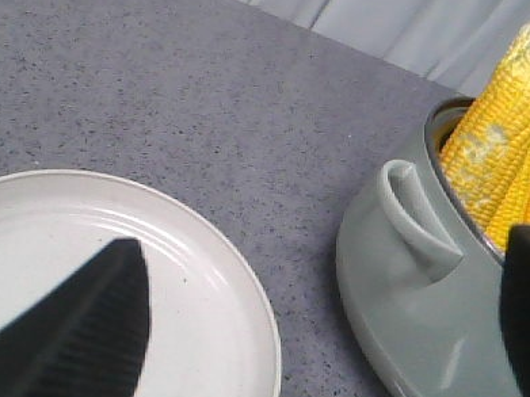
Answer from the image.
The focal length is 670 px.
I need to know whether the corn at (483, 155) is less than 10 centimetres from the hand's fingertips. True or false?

false

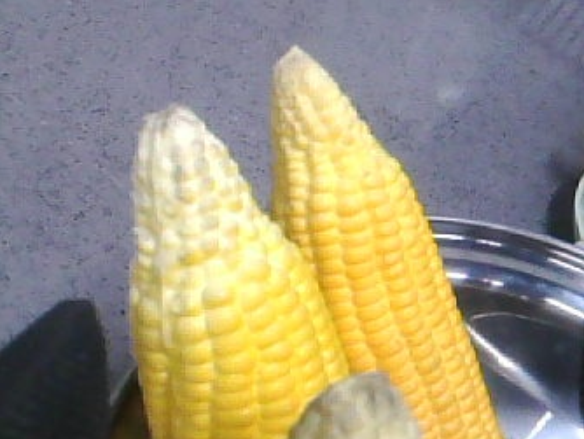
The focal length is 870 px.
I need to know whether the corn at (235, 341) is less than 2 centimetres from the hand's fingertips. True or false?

false

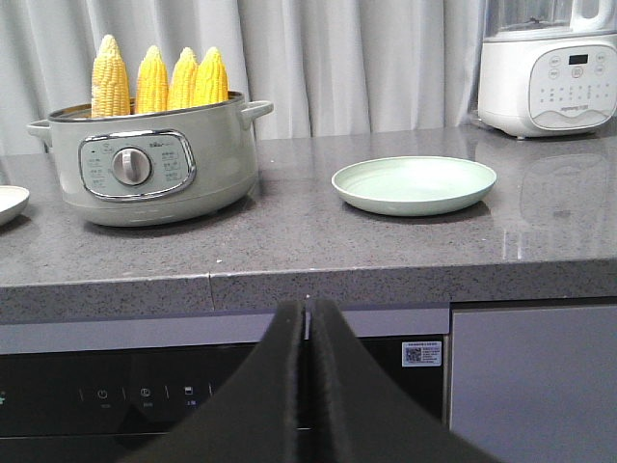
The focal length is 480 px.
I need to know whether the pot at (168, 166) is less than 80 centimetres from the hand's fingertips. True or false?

true

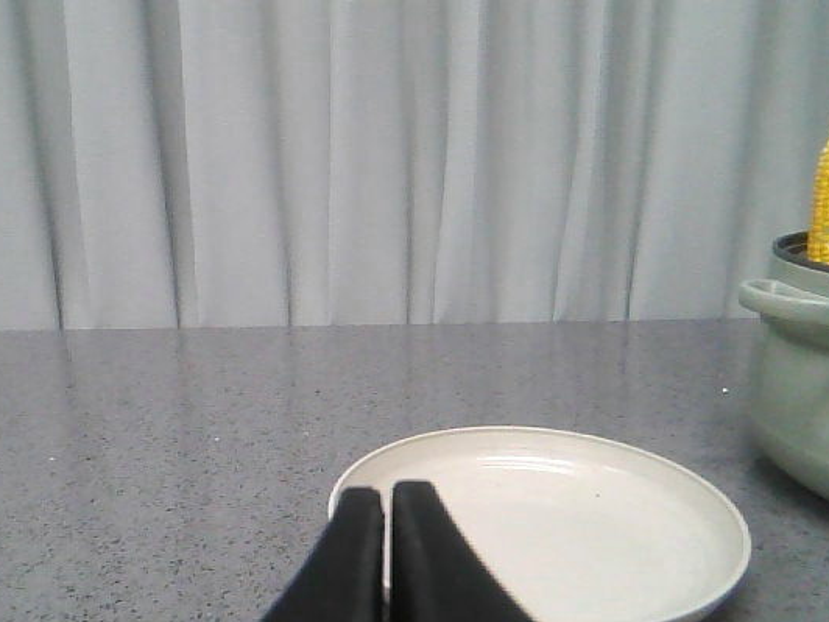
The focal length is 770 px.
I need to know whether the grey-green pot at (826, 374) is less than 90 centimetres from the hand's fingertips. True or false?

true

